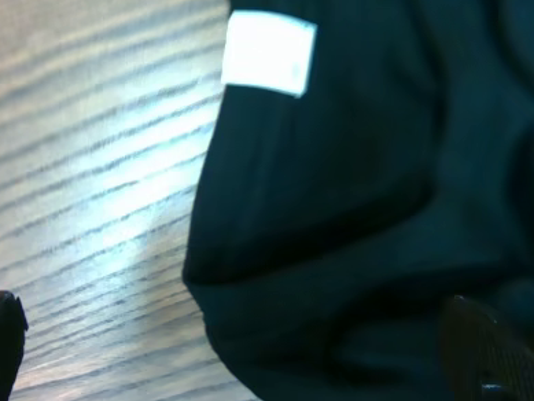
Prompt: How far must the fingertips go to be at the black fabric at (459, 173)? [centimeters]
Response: The Euclidean distance from the gripper fingertips to the black fabric at (459, 173) is 12.0 cm.

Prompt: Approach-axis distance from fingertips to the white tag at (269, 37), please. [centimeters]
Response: To be level with the white tag at (269, 37), the gripper must still advance 10.4 cm.

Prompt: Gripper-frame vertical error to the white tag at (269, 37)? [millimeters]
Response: In gripper coordinates, the vertical correction needed to align with the white tag at (269, 37) is 40 mm up.

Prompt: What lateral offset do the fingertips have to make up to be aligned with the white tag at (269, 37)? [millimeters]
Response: Measured left/right from the fingertips, the white tag at (269, 37) sits 14 mm to the right.

